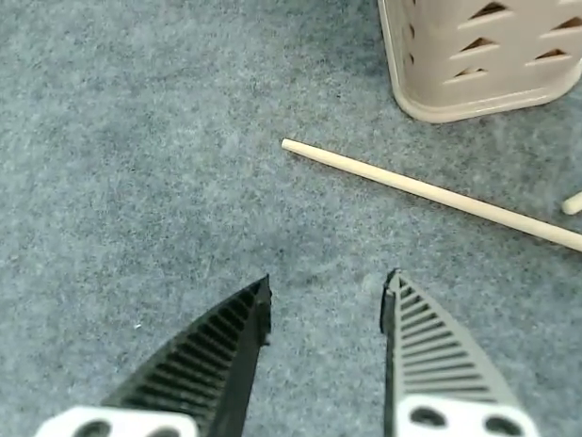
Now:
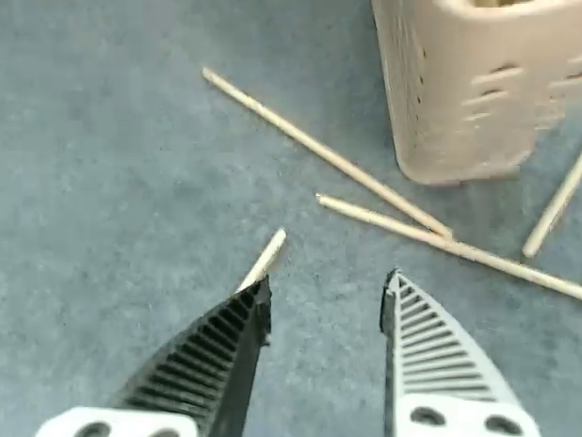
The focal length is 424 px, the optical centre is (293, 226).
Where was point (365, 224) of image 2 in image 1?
[350, 178]
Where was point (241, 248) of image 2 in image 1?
[184, 211]
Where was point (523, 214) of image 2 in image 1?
[570, 162]
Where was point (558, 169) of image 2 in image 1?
out of view
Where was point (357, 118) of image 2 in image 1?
[343, 40]
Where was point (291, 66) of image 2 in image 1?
out of view
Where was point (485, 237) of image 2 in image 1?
[518, 194]
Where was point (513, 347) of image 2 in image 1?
[560, 351]
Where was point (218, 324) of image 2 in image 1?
on the gripper
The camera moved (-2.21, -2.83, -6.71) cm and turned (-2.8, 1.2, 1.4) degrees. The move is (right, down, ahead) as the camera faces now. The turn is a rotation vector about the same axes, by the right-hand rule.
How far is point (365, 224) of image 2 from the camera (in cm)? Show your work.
Same point in image 1: (350, 178)
Lens distortion: small
Corrected for the turn = (350, 178) rotated by (2.8, -1.2, -1.4) degrees = (340, 156)
Parallax in y = 156 − 224 = -68 px
Pixels from centre = 156 − 226 = -70 px
Depth = (focal length × move down − pixels from centre × move ahead) ÷ parallax = (424 × (-2.83) − (-70) × (-6.71)) ÷ (-68) = (-1199.92 − 469.7) ÷ (-68) = -1669.62 ÷ (-68) = 24.6 cm
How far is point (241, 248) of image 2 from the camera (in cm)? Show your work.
Same point in image 1: (184, 211)
Lens distortion: small
Corrected for the turn = (184, 211) rotated by (2.8, -1.2, -1.4) degrees = (174, 193)
Parallax in x = 174 − 241 = -67 px
Pixels from centre = 174 − 293 = -119 px
Depth = (focal length × move right − pixels from centre × move ahead) ÷ parallax = (424 × (-2.21) − (-119) × (-6.71)) ÷ (-67) = (-937.04 − 798.49) ÷ (-67) = -1735.53 ÷ (-67) = 25.9 cm
